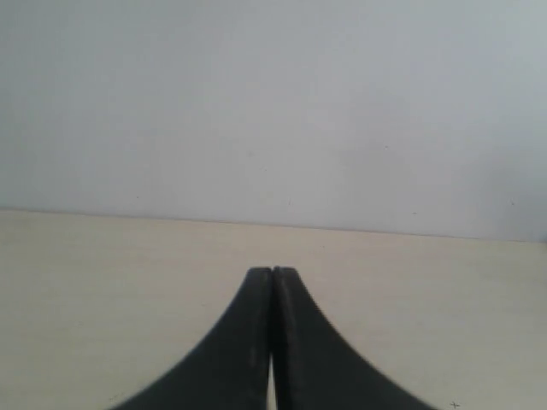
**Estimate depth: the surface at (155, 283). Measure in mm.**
About 527 mm.

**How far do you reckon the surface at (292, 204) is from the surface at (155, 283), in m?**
About 0.293 m.

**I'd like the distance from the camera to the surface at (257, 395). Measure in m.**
About 0.061 m.

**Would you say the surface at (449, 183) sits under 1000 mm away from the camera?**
Yes.

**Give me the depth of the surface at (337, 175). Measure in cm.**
About 73.5 cm.

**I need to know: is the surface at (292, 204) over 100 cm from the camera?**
No.

